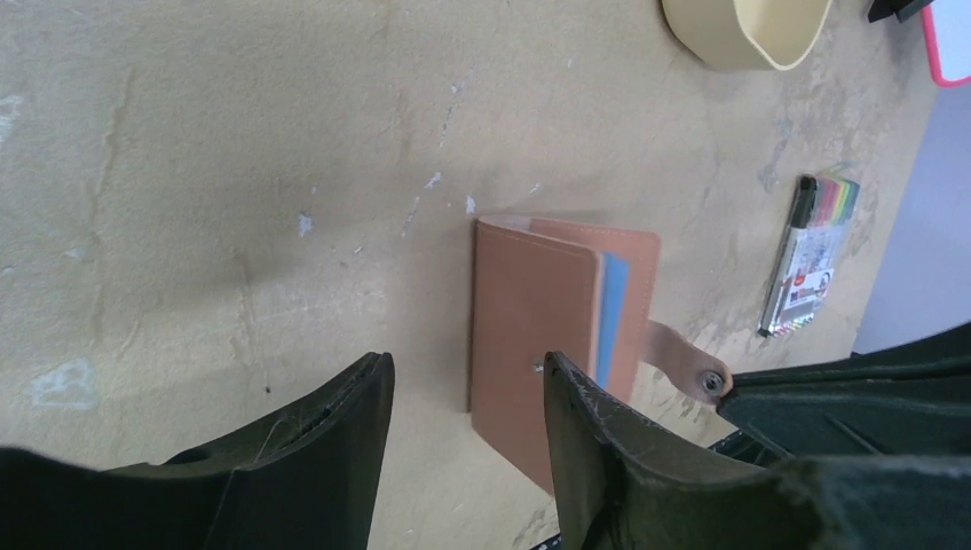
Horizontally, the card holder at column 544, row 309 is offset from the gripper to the right.
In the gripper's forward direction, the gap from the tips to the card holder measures 4.0 cm.
